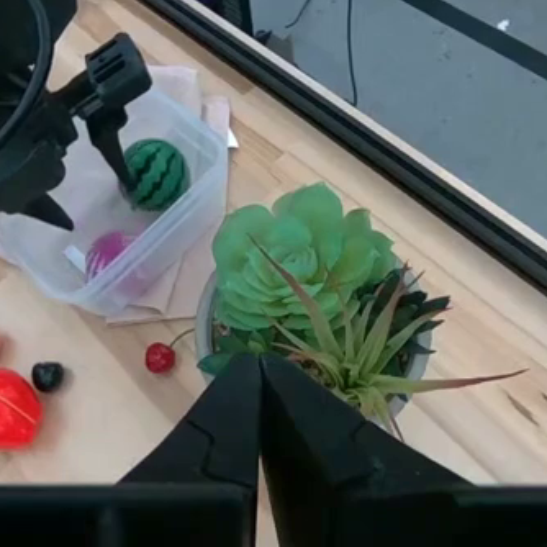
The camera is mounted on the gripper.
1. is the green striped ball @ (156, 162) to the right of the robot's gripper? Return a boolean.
False
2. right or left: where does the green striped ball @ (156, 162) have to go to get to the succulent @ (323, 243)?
right
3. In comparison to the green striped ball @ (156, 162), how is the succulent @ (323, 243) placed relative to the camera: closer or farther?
closer
